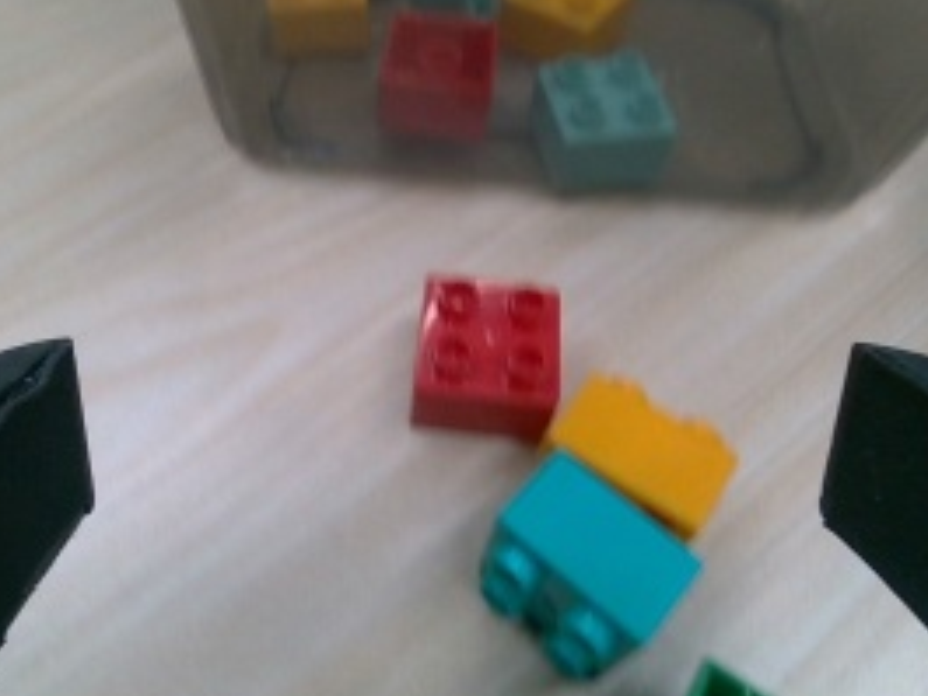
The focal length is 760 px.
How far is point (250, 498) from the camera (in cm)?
17.1
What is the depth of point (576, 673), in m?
0.143
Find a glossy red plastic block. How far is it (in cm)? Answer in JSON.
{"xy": [485, 389], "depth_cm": 16.6}
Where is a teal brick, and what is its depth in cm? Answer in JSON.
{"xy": [604, 124], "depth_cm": 19.7}
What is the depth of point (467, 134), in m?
0.208
